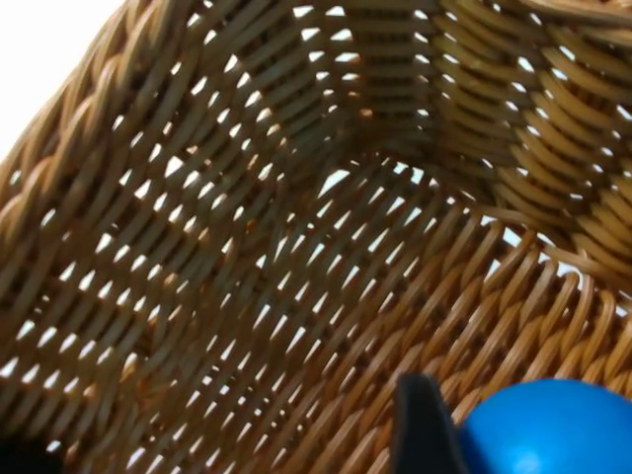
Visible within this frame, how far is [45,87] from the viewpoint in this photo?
1.009 ft

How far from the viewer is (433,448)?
88mm

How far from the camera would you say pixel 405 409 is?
0.10 meters

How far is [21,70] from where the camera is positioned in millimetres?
311

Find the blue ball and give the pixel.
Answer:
(553,430)

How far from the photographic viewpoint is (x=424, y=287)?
0.20 meters

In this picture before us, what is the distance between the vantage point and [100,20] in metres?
0.31

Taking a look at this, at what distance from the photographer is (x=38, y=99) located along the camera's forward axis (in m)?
0.31
